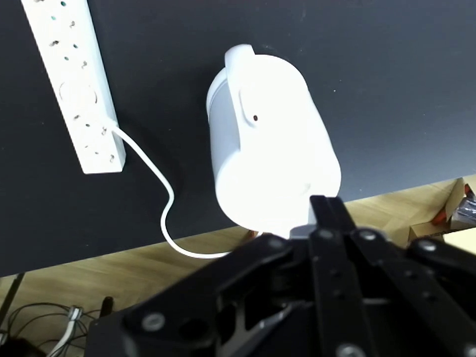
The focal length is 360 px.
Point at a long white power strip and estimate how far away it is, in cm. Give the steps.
Location: (59, 19)
Edge pixels: (54, 91), (104, 73)
Size in the image = √((104 − 54)² + (91 − 73)²) = 53 px
Actual size ≈ 5.7 cm
Depth = focal length × actual size / size in the image = 360 × 5.7 / 53 = 38.7 cm
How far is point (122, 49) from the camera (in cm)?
41.9
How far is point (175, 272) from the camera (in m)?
1.886
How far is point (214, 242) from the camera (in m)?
1.688
